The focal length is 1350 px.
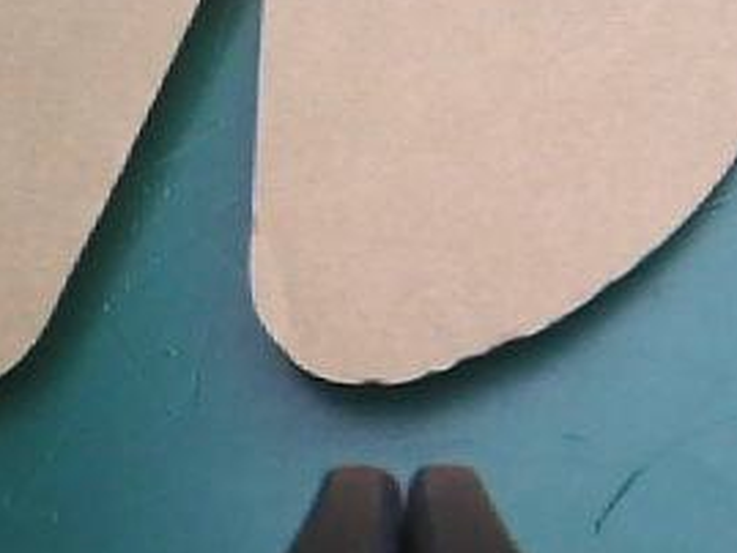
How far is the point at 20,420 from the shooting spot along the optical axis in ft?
0.74

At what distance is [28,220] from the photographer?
9.18 inches

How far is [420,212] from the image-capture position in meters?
0.23

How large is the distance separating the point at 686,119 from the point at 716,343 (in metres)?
0.04

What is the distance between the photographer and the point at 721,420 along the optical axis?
0.698ft

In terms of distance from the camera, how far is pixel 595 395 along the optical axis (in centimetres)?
21.6

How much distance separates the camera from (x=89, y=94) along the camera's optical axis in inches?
9.41

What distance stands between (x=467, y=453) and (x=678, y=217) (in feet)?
0.17

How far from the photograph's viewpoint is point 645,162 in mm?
226

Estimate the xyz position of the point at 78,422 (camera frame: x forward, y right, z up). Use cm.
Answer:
(22.4, -4.8, -2.4)

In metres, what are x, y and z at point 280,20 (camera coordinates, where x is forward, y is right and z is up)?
(0.240, -0.016, 0.046)

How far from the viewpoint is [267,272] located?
227mm

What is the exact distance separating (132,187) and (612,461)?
0.09 m

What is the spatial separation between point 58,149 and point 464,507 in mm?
147

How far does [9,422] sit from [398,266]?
69 millimetres

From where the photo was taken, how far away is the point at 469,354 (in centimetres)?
22.0

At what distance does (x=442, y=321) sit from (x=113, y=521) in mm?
61

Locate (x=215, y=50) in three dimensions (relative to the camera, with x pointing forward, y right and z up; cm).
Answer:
(24.2, -2.8, 4.1)
